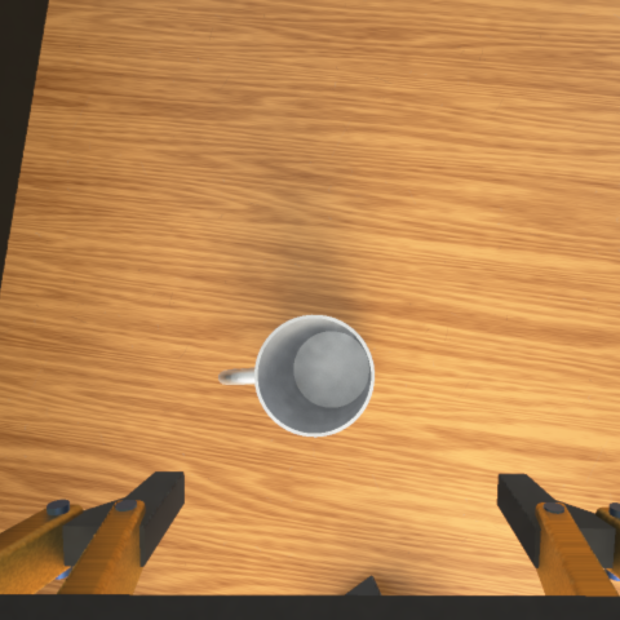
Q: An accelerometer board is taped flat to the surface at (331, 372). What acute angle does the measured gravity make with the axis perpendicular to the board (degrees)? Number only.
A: 0
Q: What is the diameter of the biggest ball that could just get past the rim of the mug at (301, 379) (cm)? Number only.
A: 7.5
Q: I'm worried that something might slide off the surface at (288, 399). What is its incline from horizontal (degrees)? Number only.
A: 85
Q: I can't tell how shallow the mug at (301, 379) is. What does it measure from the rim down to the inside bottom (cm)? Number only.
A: 8.6
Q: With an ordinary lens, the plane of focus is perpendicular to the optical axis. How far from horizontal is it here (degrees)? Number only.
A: 10
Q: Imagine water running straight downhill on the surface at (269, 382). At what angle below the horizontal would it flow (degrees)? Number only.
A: 86
